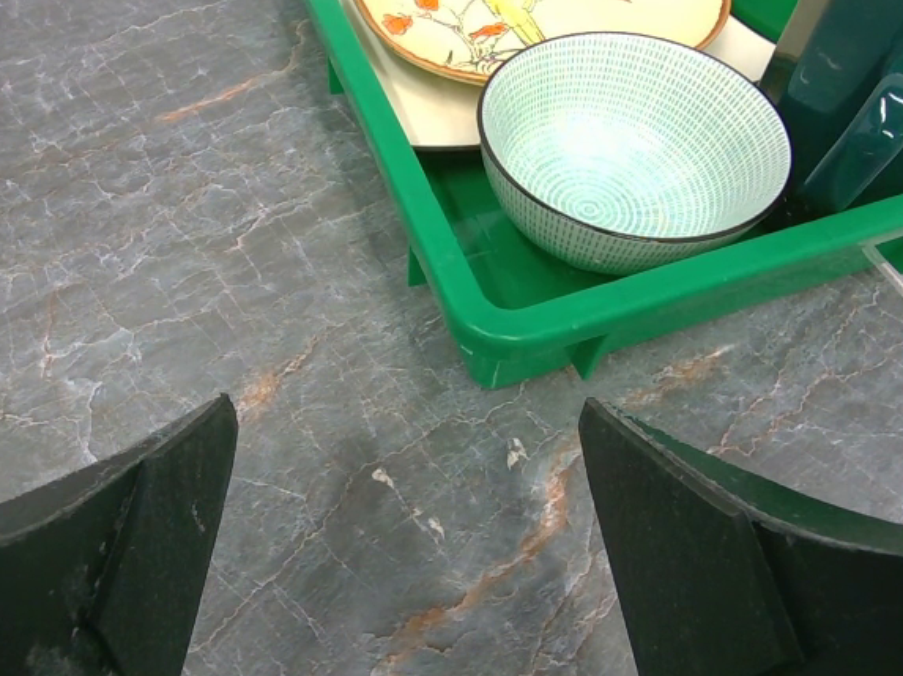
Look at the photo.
The patterned bowl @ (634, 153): how far in front of the fingers, along the direction the hand points, in centimetres? Digits only.
14.3
With 2 cm more along my pointing direction, would I still be short of the green tray @ (525, 315)? (Y/N)
Y.
Quick one: is the painted plate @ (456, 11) leftward of the tool tip? (Y/N)
N.
What is the depth gap between the gripper fingertips and the painted plate, along the approach direction only, in centimetres? Digits only.
25.6
How far laterally do the gripper fingers have to travel to be aligned with the patterned bowl, in centimetres?
9.5 right
Is the arm lined up on the green tray @ (525, 315), give or take 5 cm? (Y/N)
Y.
